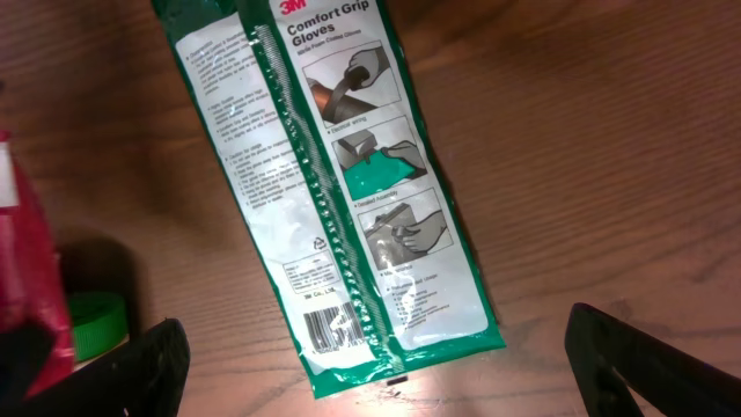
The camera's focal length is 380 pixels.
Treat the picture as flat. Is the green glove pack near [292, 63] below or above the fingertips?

above

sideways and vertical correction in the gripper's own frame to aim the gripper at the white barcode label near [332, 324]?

left 24 millimeters, down 106 millimeters

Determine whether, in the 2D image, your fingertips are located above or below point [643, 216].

below

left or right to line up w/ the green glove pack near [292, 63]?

left

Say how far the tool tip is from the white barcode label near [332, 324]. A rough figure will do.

166 millimeters

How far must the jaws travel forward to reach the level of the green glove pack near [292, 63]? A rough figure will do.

167 millimeters

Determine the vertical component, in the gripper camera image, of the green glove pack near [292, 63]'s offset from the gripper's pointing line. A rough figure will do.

up 56 millimeters

